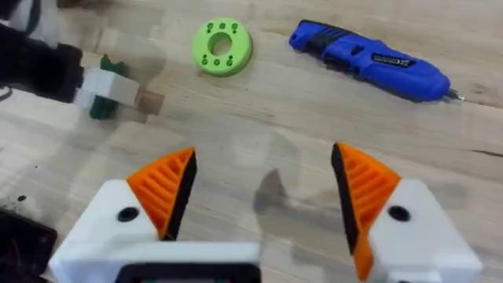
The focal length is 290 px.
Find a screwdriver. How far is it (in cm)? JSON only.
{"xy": [369, 60], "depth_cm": 35.7}
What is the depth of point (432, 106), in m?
0.37
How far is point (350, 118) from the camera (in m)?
0.39
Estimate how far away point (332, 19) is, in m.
0.42
